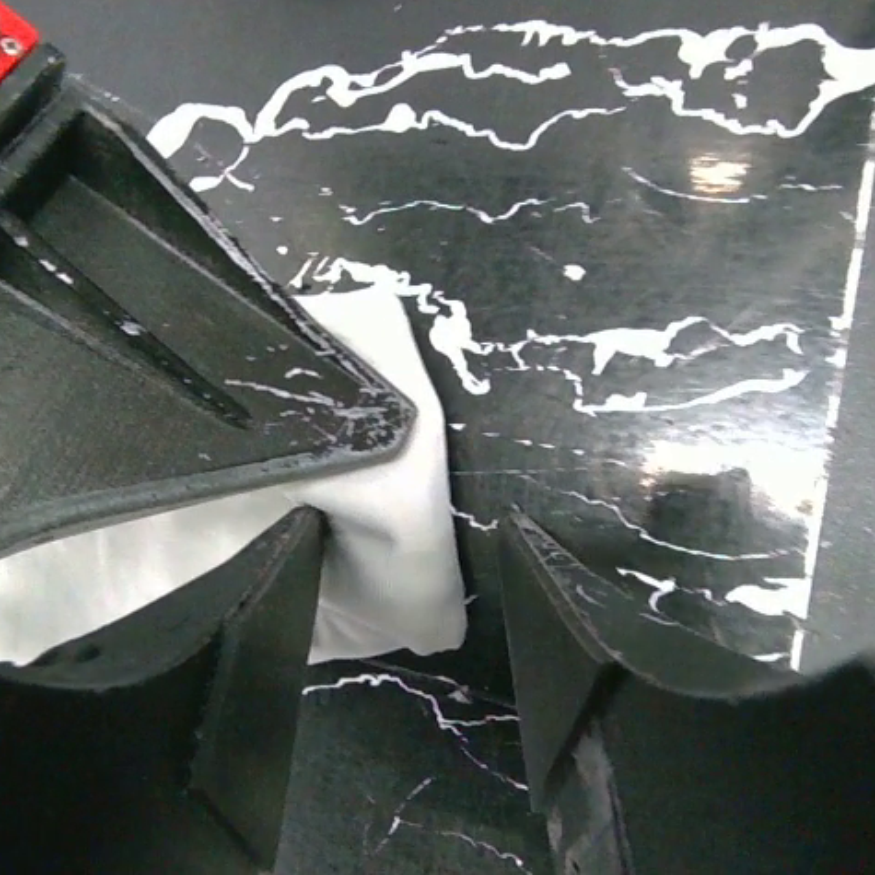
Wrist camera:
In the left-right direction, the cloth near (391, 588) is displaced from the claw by 0.3cm to the left.
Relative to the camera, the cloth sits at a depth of 15.0cm.
